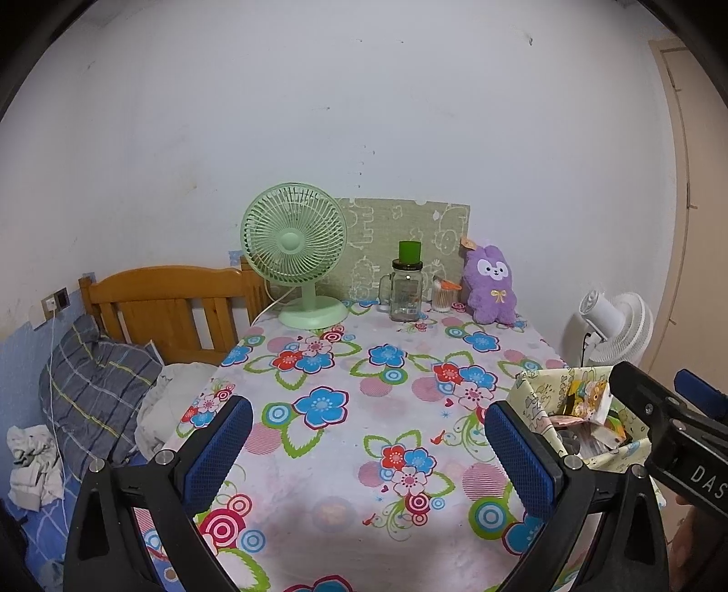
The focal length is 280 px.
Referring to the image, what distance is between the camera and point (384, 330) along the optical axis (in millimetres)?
623

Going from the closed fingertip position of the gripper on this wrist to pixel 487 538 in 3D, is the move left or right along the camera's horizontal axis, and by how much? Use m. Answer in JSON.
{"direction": "right", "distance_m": 0.123}

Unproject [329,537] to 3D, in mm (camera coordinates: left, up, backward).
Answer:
(37, -218, -215)

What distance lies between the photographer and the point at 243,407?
100mm

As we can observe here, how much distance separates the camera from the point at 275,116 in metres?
0.577

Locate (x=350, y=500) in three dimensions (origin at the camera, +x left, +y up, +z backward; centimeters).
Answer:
(1.8, -19.7, -25.9)

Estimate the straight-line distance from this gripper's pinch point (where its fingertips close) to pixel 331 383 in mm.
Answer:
337

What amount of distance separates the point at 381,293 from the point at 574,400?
22.65 inches

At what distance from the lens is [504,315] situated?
64.4 cm

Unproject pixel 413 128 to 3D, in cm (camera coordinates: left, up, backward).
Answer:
(-12.0, 49.1, -59.9)

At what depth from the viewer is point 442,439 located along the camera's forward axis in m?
0.337

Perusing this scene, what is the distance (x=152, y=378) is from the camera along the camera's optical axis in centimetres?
69.0

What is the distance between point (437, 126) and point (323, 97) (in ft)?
1.013

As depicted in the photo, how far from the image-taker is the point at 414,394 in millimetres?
425

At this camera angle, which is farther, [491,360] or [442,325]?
[442,325]

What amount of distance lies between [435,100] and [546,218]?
468 millimetres

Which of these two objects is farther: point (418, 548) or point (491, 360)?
point (491, 360)

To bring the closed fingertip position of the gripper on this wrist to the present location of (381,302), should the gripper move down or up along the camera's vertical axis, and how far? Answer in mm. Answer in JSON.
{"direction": "up", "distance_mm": 78}

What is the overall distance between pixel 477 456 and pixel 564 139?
902 millimetres

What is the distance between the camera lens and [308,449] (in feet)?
1.061

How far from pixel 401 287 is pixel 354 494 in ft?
1.527

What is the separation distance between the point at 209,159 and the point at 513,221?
891mm

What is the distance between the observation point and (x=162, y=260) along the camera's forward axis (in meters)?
0.731

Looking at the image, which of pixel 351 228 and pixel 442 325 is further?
pixel 351 228

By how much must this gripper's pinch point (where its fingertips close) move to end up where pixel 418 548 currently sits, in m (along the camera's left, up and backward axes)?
(-0.051, -0.189, -0.070)

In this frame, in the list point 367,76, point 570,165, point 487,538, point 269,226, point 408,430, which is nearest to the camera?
point 487,538

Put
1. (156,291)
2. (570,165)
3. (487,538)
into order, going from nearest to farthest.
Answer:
(487,538)
(570,165)
(156,291)
